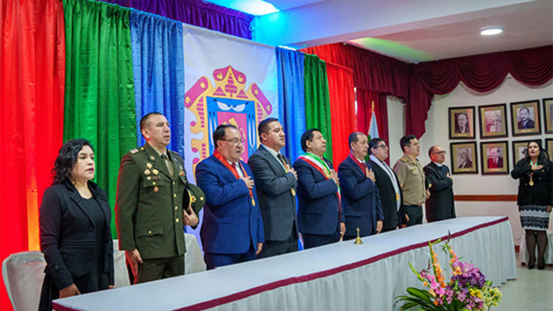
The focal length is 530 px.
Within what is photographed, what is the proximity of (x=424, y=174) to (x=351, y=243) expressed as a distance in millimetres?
2598

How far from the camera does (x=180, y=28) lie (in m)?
4.45

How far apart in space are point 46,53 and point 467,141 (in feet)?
21.8

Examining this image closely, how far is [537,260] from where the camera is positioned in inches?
242

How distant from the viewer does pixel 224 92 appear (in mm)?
4895

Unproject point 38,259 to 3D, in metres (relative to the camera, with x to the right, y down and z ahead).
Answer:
(-1.32, 0.58, 2.95)

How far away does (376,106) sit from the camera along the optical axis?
7859 millimetres

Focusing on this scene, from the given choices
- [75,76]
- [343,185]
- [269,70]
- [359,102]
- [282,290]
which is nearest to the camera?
[282,290]

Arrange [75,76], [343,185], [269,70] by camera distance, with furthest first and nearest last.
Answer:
[269,70] → [343,185] → [75,76]

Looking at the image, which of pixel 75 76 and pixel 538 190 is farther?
pixel 538 190

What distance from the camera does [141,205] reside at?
2.82m

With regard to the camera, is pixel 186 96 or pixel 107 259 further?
pixel 186 96

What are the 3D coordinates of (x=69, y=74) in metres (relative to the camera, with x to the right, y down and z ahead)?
(-1.42, -0.55, 3.65)

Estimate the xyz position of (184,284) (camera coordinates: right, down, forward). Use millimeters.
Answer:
(-396, 555, 2297)

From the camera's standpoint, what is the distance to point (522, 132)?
786 cm

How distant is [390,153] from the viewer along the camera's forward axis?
821 centimetres

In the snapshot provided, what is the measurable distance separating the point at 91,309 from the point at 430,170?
4.71 m

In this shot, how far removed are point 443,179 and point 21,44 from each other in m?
4.38

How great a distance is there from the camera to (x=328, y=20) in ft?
18.1

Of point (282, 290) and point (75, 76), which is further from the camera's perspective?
point (75, 76)

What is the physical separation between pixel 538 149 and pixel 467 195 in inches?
99.9

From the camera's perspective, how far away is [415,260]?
128 inches

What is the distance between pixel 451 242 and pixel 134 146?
7.89 ft
